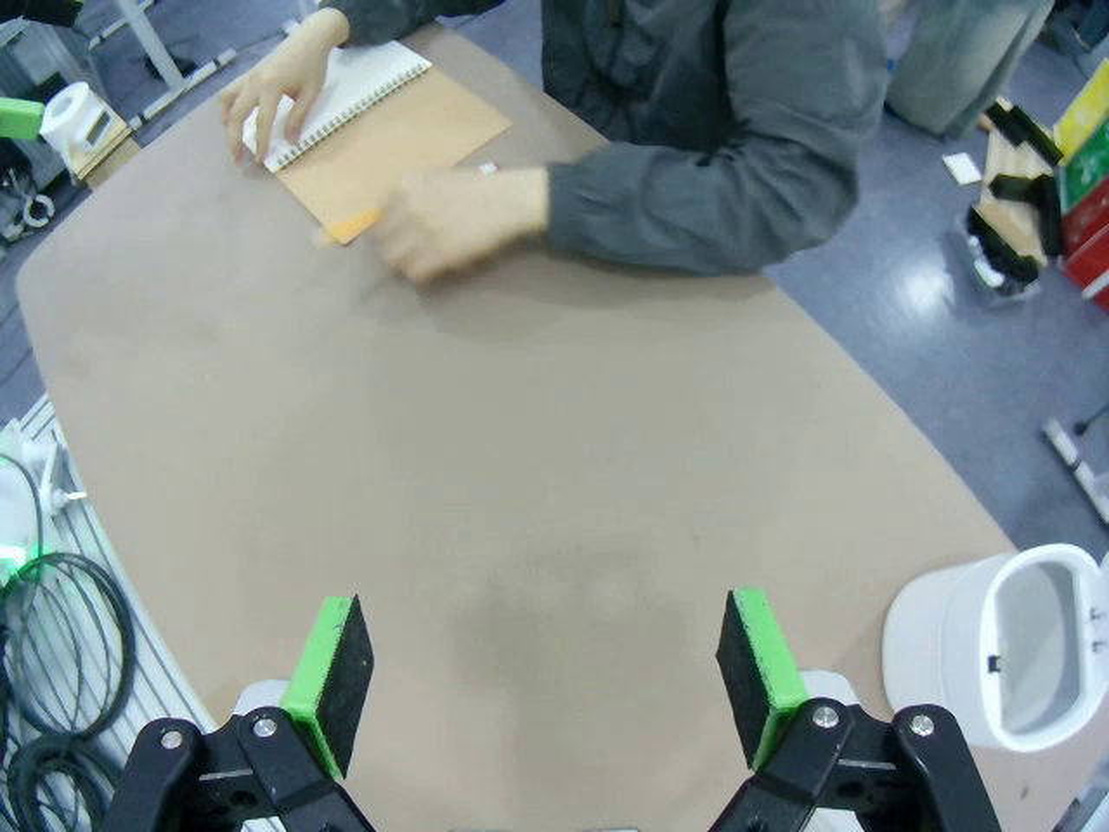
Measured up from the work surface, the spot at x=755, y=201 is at 73 millimetres.
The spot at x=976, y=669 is 132 millimetres above the work surface.
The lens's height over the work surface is 459 millimetres.
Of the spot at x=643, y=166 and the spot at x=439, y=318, the spot at x=643, y=166 is higher.
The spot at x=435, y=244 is 53 millimetres above the work surface.
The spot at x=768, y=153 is 92 millimetres above the work surface.
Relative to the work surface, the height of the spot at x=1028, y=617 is 57 millimetres.
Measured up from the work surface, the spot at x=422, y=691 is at 0 millimetres.
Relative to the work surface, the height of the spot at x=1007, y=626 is 34 millimetres.
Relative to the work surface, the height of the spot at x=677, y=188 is 76 millimetres.
